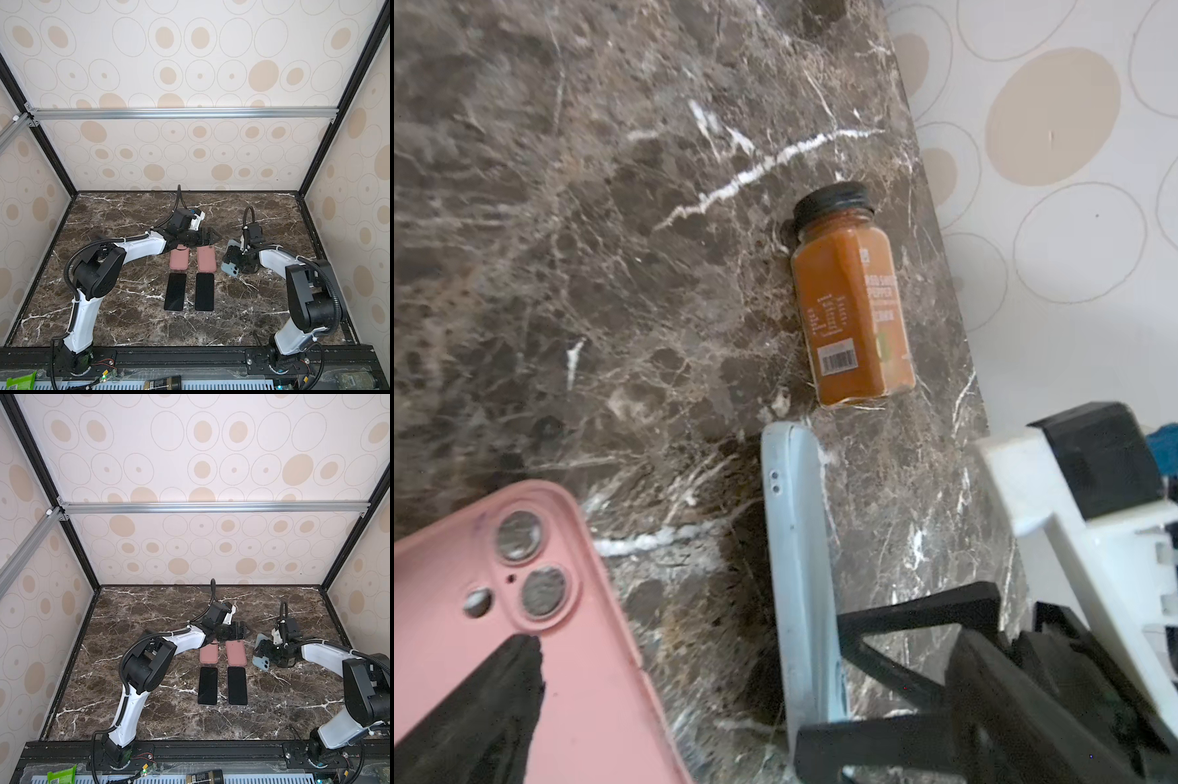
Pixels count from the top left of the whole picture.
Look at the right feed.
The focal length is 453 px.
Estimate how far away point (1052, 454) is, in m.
0.146
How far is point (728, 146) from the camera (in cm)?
23.1
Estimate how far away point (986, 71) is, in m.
0.442
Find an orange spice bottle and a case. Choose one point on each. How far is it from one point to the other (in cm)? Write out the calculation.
Orange spice bottle: at (852, 293), depth: about 22.7 cm
Case: at (799, 580), depth: about 16.5 cm
Offset across the image: about 11.7 cm
Depth offset = 22.7 - 16.5 = 6.2 cm
Distance = sqrt(offset across the image^2 + depth offset^2) = sqrt(11.7^2 + 6.2^2) = 13.2 cm
